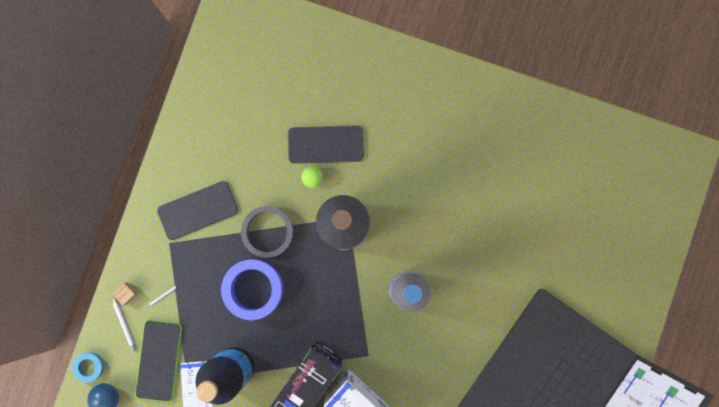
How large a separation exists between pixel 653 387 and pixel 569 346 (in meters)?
0.163

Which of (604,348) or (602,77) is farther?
(602,77)

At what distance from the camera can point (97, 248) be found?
243.0cm

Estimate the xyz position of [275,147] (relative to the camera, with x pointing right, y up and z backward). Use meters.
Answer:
(-0.159, 0.107, -1.658)

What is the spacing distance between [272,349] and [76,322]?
100.2 centimetres

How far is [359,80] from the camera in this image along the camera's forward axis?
166.6 centimetres

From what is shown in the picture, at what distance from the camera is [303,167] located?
1.656m

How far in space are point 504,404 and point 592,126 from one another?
0.548 meters

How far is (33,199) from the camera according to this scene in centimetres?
190.0

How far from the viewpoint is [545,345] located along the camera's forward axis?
1.623 meters

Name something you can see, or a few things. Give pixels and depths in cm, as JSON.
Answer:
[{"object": "block", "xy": [125, 293], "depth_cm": 161.1}, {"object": "phone", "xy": [197, 210], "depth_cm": 164.2}]

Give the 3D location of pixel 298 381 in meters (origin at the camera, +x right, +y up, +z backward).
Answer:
(-0.104, -0.301, -1.476)

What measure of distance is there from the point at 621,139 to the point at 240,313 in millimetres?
789

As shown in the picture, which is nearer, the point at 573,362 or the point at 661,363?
the point at 573,362

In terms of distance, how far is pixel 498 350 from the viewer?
5.322 ft

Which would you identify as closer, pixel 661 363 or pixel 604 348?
pixel 604 348

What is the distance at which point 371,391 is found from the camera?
5.288 feet

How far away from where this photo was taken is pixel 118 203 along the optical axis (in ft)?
7.999
